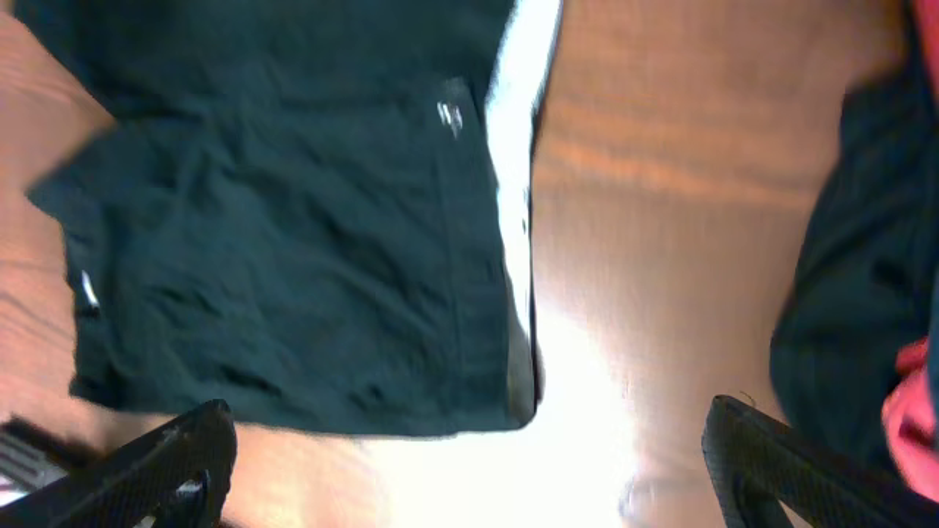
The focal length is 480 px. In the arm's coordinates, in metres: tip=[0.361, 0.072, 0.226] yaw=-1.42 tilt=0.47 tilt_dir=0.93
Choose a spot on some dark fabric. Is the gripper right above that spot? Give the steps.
Dark fabric: pixel (275, 206)
Spot straight below the gripper: (586, 279)
Error right in the image ≈ -0.247 m
Error up in the image ≈ 0.050 m
Image right, in the arm's axes = (cos(yaw), sin(yaw)) = (cos(-1.42), sin(-1.42)) = (0.150, -0.989)
Image up, in the arm's axes = (-sin(yaw), cos(yaw)) = (0.989, 0.150)
Move = error right * image right + error up * image up = -0.247 * (0.150, -0.989) + 0.050 * (0.989, 0.150) = (0.012, 0.252) m
New position = tip + move = (0.361, 0.072) + (0.012, 0.252) = (0.373, 0.324) m
Length of the move = sqrt(0.012^2 + 0.252^2) = 0.252 m
Lined up (within 0.02 m)? 0.252 >= 0.02, so no
